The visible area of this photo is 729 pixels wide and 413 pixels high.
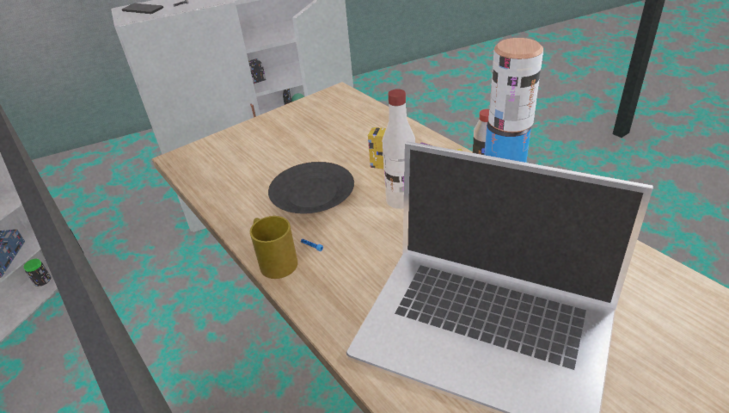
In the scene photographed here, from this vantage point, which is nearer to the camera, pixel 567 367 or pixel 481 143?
pixel 567 367

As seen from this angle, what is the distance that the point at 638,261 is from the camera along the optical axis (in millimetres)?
884

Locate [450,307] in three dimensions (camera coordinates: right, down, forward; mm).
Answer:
(133, 155, 823)

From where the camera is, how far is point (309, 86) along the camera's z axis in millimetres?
1979

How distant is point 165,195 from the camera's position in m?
2.718

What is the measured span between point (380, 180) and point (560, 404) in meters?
0.572

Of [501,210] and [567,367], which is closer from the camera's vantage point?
[567,367]

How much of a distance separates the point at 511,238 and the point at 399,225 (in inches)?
9.60

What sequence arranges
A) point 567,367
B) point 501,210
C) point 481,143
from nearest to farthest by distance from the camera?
1. point 567,367
2. point 501,210
3. point 481,143

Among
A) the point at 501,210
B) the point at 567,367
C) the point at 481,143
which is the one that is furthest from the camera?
the point at 481,143

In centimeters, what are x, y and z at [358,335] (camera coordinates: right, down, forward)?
(-1.0, 19.2, 79.4)

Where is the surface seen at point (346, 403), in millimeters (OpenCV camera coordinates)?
(-57, 638, 1740)

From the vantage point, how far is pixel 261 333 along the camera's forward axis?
198.8 cm

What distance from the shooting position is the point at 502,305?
0.818m

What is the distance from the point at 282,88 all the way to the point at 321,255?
1.467 meters

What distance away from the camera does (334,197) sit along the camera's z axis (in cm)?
107.2

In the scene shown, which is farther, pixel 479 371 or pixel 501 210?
pixel 501 210

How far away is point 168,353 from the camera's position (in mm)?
1950

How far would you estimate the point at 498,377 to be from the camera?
0.723 metres

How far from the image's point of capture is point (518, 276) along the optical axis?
2.768 ft

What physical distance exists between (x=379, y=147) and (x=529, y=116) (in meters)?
0.392

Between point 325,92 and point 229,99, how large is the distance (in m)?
0.871

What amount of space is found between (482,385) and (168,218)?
216.0 centimetres
